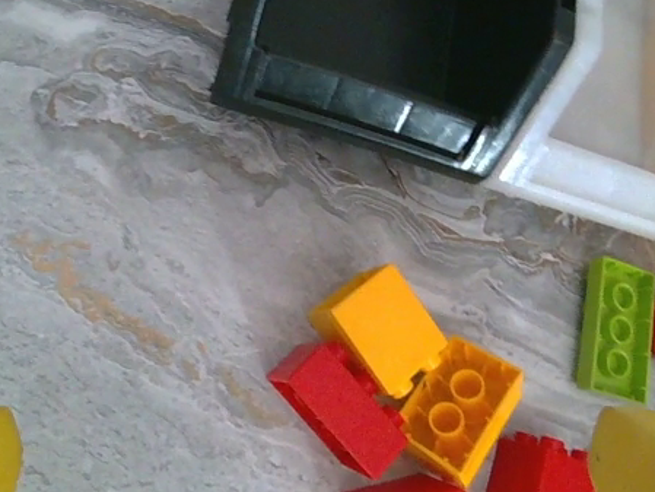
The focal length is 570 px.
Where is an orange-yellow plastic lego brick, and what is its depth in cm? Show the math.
Position in the image: (461, 405)
Opposite edges: (425, 463), (491, 354)
Span in the image = √((491 - 425)² + (463 - 354)²) = 127 px
Physical span ≈ 4.9 cm
Depth = focal length × physical span / span in the image = 570 × 4.9 / 127 = 22.0 cm
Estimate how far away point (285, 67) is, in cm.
20.7
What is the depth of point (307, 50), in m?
0.262
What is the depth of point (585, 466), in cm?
22.5
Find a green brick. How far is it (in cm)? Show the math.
Position in the image: (614, 358)
Opposite edges: (611, 394), (626, 265)
Span in the image = √((626 - 611)² + (394 - 265)²) = 130 px
Physical span ≈ 6.3 cm
Depth = focal length × physical span / span in the image = 570 × 6.3 / 130 = 27.6 cm
